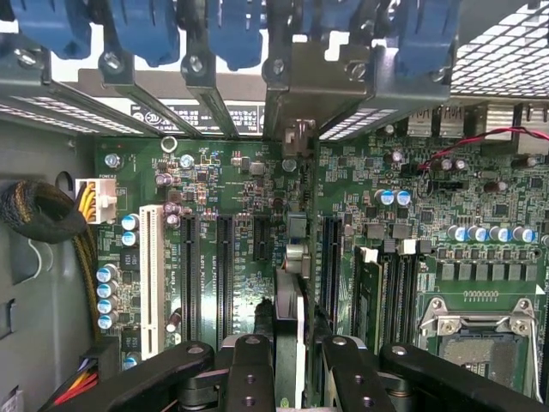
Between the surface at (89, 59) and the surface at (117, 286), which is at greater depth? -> the surface at (117, 286)
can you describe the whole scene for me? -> it's the inside of an open computer case with a green circuit board full of slots, capacitors and chips. blue plastic clips and metal slot brackets run along the top, with bundled cables on the left and a processor socket at the lower right. a black gripper reaches in from the bottom, with a thin upright part between its fingers.
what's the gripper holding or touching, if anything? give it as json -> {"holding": "a thin upright part, seen edge-on, with a metallic edge"}
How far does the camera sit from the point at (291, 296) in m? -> 0.139m
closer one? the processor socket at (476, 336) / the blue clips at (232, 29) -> the blue clips
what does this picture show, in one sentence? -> a black robot gripper working over a green motherboard inside an open computer case.
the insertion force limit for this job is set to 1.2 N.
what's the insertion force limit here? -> 1.2 N
